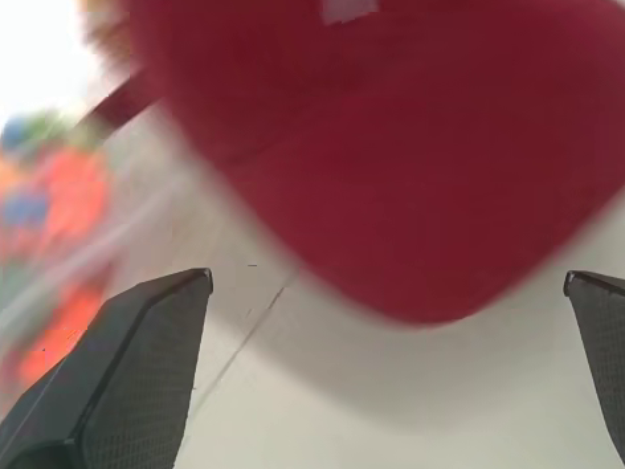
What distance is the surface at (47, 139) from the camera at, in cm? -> 46.0cm.
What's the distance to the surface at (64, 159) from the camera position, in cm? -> 44.0cm.
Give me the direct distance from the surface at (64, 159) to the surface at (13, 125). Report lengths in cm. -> 8.6cm.
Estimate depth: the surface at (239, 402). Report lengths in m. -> 0.280m.
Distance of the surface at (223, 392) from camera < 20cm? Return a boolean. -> False
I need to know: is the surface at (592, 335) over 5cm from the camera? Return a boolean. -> True
